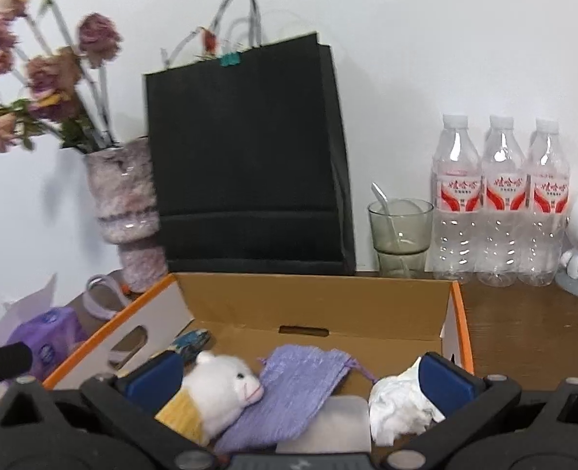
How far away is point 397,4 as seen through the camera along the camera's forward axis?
40.4cm

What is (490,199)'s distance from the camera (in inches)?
16.01

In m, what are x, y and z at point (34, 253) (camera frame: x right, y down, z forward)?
(-0.717, 0.033, 0.834)

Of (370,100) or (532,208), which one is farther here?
(370,100)

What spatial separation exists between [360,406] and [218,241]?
0.306m

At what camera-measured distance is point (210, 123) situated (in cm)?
43.6

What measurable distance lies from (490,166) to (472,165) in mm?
25

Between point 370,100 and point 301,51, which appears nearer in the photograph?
point 301,51

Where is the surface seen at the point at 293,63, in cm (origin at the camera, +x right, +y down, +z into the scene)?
(0.3, -19.1, 37.1)

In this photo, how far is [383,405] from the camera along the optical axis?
0.241m

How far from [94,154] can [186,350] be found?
0.324 meters

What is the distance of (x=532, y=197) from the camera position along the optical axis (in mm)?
390

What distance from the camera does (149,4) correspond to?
50.2 centimetres

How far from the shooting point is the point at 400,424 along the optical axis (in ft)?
0.736

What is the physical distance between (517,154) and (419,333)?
0.860 feet

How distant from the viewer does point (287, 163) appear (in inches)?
16.24

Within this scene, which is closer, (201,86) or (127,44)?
(201,86)

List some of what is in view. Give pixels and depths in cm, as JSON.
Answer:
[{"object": "open cardboard box", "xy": [320, 302], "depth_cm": 38.9}, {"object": "spoon", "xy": [380, 194], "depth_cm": 50.8}, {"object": "black paper bag", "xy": [247, 152], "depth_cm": 43.0}]
